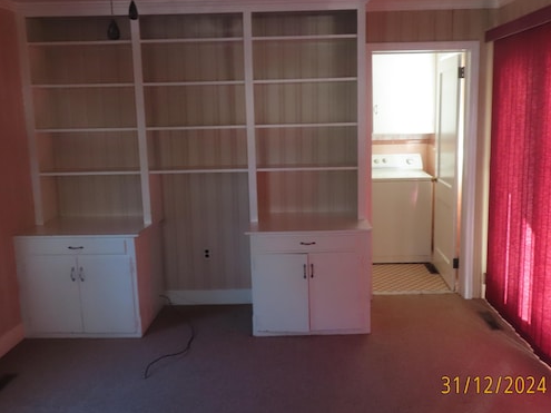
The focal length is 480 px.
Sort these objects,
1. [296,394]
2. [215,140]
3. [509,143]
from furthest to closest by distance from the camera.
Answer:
[215,140]
[509,143]
[296,394]

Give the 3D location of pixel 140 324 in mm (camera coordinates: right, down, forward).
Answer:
(-919, 807, 3379)

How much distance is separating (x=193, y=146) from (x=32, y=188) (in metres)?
1.16

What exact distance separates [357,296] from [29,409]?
198 cm

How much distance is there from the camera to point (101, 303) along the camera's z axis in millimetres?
3346

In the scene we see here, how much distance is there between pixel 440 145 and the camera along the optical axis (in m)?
4.30

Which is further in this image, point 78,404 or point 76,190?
point 76,190

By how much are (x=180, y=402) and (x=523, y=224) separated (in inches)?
90.0

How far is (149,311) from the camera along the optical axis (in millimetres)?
3569

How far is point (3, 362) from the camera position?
3.12 m

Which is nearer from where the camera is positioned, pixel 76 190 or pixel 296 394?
pixel 296 394

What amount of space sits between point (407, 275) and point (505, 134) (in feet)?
5.66

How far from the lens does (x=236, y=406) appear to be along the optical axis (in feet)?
8.35

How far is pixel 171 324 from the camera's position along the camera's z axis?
11.8 ft

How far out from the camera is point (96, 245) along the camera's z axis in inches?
129

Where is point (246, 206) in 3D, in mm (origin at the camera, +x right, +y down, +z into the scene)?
(-225, -1, 3803)

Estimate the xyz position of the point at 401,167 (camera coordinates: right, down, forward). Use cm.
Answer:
(132, -41, 498)

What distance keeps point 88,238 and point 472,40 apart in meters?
3.06

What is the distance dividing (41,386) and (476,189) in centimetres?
320

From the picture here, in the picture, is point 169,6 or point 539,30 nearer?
point 539,30

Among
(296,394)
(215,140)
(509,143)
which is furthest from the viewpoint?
(215,140)

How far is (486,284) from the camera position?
12.1 feet

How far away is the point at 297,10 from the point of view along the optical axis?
327 cm
